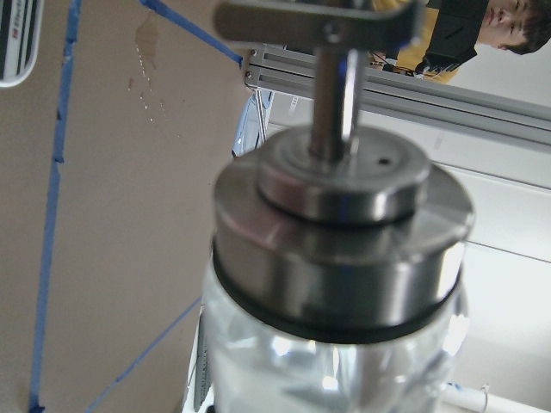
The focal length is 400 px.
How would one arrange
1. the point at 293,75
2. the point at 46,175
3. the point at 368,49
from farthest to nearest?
the point at 293,75 → the point at 46,175 → the point at 368,49

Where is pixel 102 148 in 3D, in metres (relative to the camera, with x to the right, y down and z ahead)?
(-0.140, -0.046, 0.321)

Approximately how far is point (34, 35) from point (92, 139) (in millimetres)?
109

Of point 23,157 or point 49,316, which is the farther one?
point 49,316

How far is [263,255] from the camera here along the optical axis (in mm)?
209

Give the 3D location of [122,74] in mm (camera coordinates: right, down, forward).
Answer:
(-124, -105, 320)

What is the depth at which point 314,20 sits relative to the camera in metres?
0.16

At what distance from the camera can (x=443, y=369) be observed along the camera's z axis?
0.25 m

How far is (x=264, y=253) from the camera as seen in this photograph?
20.9cm

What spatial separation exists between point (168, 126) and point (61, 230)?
167mm

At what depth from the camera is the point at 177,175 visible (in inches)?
18.91

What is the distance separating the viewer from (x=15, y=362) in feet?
0.94

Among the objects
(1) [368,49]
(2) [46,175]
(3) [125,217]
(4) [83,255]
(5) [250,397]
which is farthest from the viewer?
(3) [125,217]

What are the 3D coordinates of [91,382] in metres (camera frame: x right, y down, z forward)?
(-0.187, 0.180, 0.402)

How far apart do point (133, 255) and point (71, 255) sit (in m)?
0.10

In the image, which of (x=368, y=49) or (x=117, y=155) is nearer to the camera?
(x=368, y=49)

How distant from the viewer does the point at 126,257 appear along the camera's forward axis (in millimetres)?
408

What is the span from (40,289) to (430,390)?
276 millimetres

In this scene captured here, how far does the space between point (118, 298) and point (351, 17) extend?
0.36m

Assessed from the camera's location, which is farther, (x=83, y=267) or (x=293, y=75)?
(x=293, y=75)

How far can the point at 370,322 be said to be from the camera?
21.4 centimetres

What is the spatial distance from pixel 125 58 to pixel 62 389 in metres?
0.29

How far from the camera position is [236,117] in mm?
645
